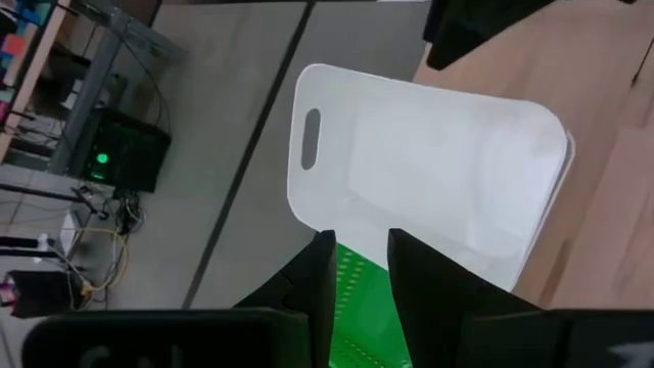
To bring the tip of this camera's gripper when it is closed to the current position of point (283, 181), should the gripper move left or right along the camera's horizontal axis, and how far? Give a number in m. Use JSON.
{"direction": "left", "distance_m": 0.257}

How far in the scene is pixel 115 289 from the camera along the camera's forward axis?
7.985 feet

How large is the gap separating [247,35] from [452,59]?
2330mm

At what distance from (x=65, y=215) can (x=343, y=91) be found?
3554mm

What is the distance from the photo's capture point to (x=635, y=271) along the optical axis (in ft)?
1.17

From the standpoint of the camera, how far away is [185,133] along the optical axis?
2.38 meters

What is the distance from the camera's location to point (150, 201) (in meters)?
2.42

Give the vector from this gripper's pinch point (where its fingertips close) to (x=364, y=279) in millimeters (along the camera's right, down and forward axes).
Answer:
(29, 87, 272)

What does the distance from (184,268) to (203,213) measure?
36.4cm

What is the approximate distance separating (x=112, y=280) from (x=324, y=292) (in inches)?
117.73

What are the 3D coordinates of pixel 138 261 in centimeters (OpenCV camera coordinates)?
(-137.0, 52.8, 234.8)

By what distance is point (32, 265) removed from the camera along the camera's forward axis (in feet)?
9.35

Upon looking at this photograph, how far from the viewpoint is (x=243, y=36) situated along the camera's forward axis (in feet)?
7.45

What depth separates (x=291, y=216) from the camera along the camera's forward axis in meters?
1.68

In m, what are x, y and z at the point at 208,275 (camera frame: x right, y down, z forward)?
(-0.704, 0.512, 1.916)

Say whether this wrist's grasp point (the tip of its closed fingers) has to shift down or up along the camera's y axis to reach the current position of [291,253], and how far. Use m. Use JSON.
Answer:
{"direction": "down", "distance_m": 0.303}

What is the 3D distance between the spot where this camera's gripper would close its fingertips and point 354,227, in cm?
19.8

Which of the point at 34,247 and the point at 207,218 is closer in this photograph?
the point at 207,218

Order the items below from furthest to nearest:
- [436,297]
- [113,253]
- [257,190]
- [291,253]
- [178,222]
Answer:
[113,253] → [178,222] → [257,190] → [291,253] → [436,297]

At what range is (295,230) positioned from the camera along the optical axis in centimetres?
164.1

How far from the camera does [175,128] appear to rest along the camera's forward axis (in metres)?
2.46

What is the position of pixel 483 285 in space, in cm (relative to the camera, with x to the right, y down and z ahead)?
(3.2, 2.0, 6.7)

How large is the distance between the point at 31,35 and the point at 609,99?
2.72 metres

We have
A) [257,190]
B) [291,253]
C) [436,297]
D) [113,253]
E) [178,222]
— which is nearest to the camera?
[436,297]

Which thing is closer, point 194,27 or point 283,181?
point 283,181

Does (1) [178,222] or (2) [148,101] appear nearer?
(1) [178,222]

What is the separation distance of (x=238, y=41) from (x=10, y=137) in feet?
4.94
